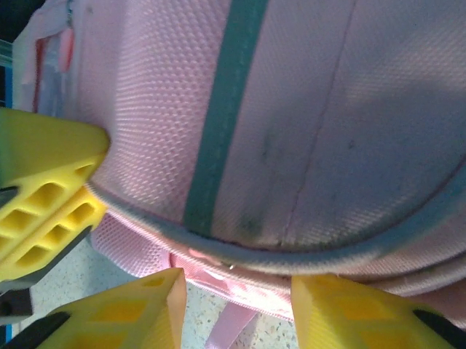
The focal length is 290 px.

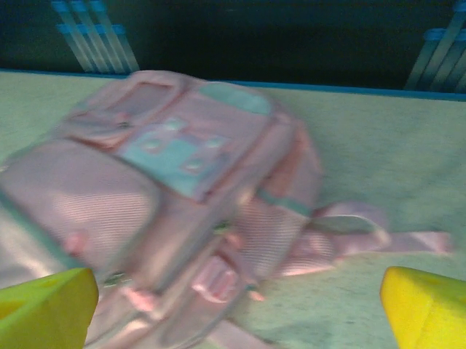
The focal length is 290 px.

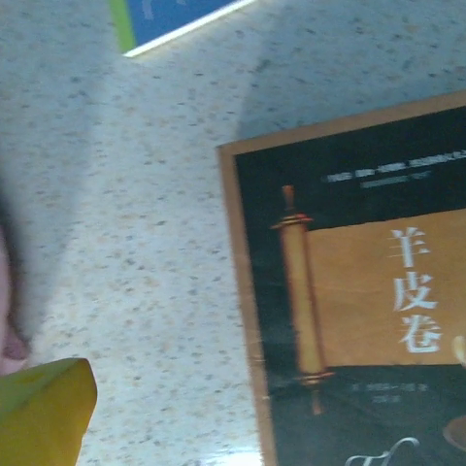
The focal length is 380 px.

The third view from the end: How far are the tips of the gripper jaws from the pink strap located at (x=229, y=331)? Around 5.5 inches.
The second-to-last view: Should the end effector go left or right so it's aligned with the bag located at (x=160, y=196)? Left.
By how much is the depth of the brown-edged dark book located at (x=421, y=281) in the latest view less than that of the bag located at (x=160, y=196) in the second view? 4.7 inches.
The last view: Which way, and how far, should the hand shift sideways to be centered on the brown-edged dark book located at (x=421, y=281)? 2.1 inches to the right.
